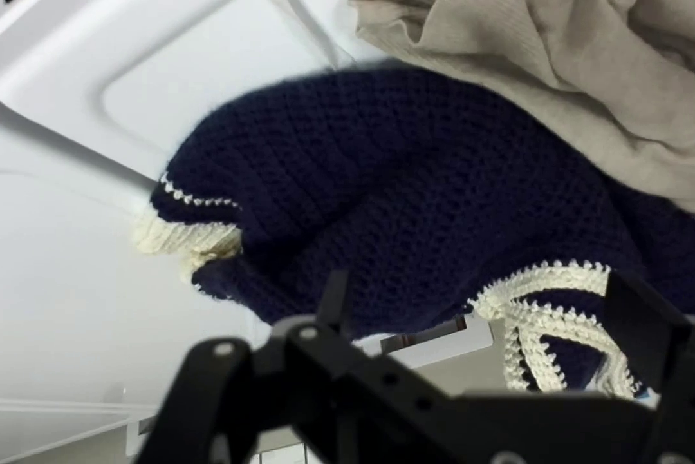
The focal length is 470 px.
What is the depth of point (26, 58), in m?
0.249
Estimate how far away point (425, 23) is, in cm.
24.1
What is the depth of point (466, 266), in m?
0.288
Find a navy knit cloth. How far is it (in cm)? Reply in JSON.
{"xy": [379, 173], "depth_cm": 29.0}
